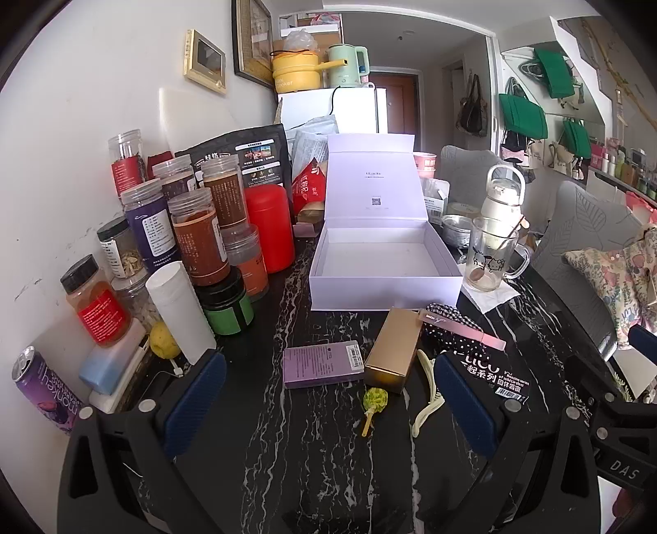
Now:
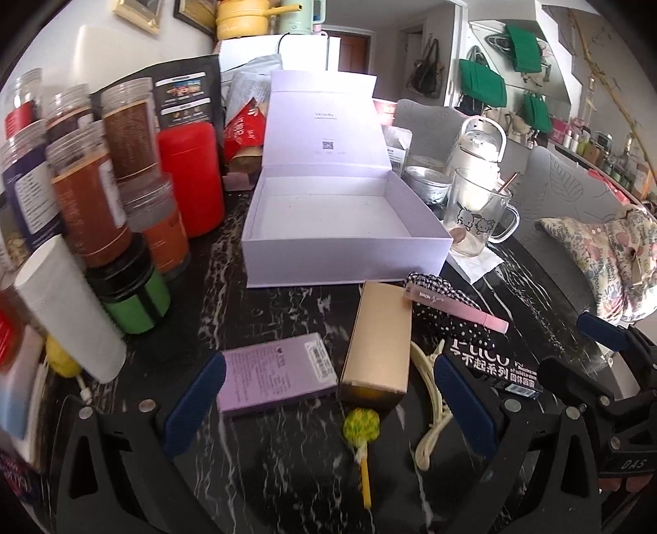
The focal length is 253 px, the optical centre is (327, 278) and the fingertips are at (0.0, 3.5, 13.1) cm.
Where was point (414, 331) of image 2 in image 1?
[425, 344]
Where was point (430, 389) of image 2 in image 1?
[430, 382]
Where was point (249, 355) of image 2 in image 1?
[308, 350]
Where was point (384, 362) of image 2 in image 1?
[394, 357]
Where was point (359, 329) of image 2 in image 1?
[381, 336]
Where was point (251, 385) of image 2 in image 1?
[307, 368]
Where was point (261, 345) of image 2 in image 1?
[317, 345]
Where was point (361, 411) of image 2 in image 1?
[376, 388]
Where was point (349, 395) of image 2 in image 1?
[370, 378]
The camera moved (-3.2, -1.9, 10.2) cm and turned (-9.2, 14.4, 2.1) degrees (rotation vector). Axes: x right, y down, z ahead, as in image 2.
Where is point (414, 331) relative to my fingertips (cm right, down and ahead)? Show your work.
Same point in image 1: (425, 344)
Lens distortion: too large to triangulate
Depth ≈ 22.8 cm
Right of the camera ≈ 8.4 cm
Down from the camera ≈ 5.1 cm
Offset = (right, down, depth) − fingertips = (8.4, 5.1, 22.8) − (0.0, 3.5, 13.1) = (8.4, 1.6, 9.7) cm
Between the fingers? no
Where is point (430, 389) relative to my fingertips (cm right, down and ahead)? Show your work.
Same point in image 1: (430, 382)
Lens distortion: large, but it mostly cancels out here
With the camera's turn undone = (430, 382) rotated by (9.2, -14.4, -2.1) degrees = (361, 330)
Parallax in x = 361 − 430 = -69 px
Pixels from centre = 361 − 327 = 34 px
Depth = (focal length × move right − pixels from centre × move ahead) ÷ parallax = (253 × (-3.2) − 34 × 10.2) ÷ (-69) = (-809.6 − 346.8) ÷ (-69) = -1156.4 ÷ (-69) = 16.8 cm
Right of the camera ≈ 7.9 cm
Down from the camera ≈ 8.5 cm
Offset = (right, down, depth) − fingertips = (7.9, 8.5, 16.8) − (0.0, 3.5, 13.1) = (7.9, 5.0, 3.7) cm
Between the fingers? no
